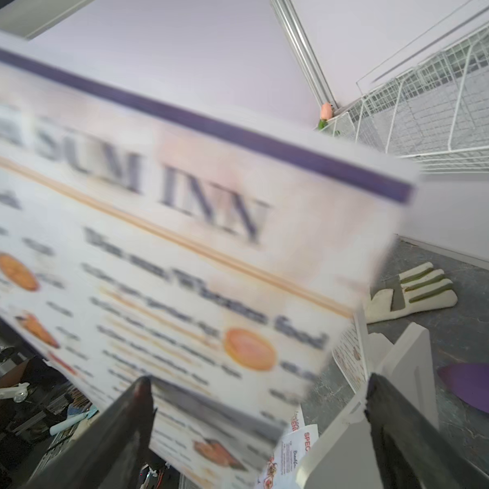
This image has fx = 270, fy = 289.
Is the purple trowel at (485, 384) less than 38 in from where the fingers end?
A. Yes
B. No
A.
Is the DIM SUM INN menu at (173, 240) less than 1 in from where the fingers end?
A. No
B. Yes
A.
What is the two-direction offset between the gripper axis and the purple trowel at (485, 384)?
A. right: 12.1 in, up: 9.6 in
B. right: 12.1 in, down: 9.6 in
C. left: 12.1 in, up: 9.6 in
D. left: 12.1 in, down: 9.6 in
B.
